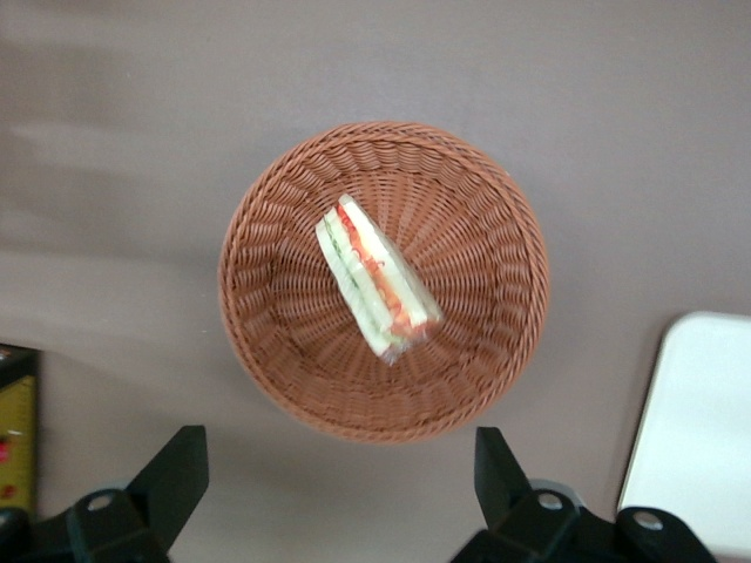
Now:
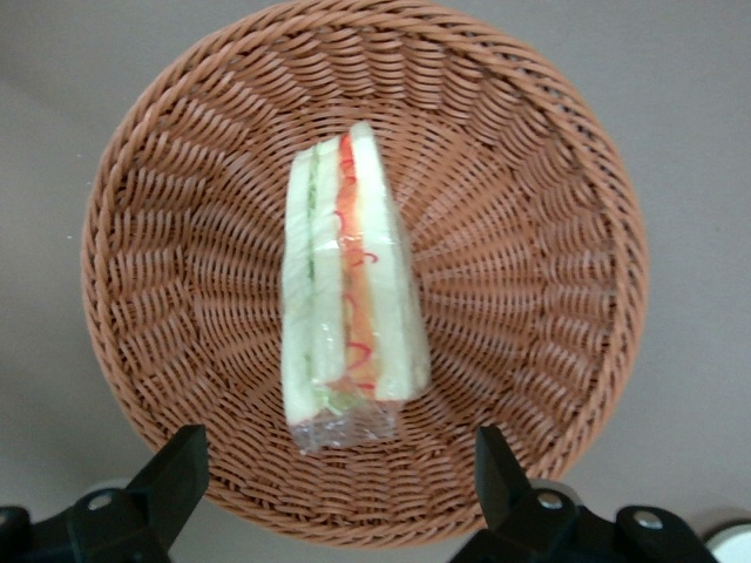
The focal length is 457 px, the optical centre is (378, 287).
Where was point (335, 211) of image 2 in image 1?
[352, 249]
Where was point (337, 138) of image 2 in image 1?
[333, 208]
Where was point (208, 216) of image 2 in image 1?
[279, 282]
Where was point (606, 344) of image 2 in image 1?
[527, 252]
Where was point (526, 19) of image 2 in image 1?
[405, 94]
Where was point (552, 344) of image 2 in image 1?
[503, 265]
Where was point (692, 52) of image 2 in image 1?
[505, 70]
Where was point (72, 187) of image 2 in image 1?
[194, 301]
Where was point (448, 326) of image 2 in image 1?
[442, 282]
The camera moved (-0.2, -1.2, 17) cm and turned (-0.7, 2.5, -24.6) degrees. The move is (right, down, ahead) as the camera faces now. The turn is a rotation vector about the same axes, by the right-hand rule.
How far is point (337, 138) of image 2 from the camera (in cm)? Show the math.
Match in image 1: (333, 208)
Lens distortion: small
With the camera's turn undone = (333, 208) rotated by (0.7, -2.5, 24.6) degrees = (352, 186)
Parallax in y = 186 − 138 = 48 px
Pixels from centre = 186 − 287 = -101 px
Depth = (focal length × move down − pixels from centre × move ahead) / parallax = (457 × (-1.2) − (-101) × 17) / 48 = (-548.4 − (-1717)) / 48 = 1168.6 / 48 = 24.3 cm
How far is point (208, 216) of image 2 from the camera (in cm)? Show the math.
Match in image 1: (279, 282)
Lens distortion: small
With the camera's turn undone = (279, 282) rotated by (0.7, -2.5, 24.6) degrees = (271, 231)
Parallax in x = 271 − 208 = 63 px
Pixels from centre = 271 − 378 = -107 px
Depth = (focal length × move right − pixels from centre × move ahead) / parallax = (457 × (-0.2) − (-107) × 17) / 63 = (-91.4 − (-1819)) / 63 = 1727.6 / 63 = 27.4 cm
